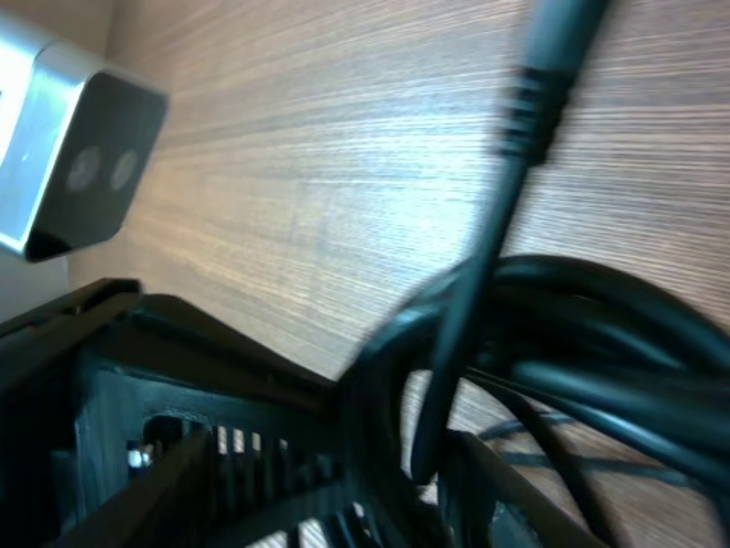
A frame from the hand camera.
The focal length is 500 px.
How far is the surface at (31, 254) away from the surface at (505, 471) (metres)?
0.095

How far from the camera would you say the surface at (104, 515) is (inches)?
2.3

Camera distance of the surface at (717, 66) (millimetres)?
211

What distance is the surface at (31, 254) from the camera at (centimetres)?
9.3

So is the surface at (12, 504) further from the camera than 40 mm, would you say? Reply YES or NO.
YES.

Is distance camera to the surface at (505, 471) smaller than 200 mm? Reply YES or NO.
YES.

